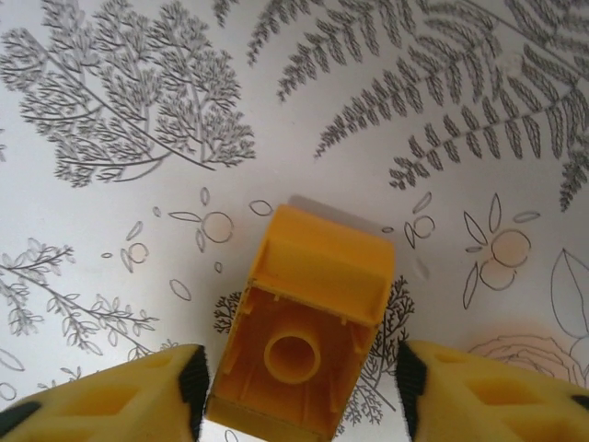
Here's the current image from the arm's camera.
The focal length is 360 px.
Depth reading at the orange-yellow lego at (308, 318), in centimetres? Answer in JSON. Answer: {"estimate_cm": 8.8}
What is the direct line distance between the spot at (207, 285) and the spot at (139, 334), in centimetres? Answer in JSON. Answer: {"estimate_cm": 2.7}
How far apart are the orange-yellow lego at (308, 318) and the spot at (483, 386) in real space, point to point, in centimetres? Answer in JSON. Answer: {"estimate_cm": 4.0}
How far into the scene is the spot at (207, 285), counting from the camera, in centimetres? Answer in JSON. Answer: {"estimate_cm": 10.6}
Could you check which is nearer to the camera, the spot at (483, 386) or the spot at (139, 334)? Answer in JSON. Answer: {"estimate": "spot at (483, 386)"}
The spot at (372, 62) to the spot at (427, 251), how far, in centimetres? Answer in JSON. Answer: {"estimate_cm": 5.3}
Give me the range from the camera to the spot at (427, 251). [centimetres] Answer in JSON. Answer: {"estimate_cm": 10.0}
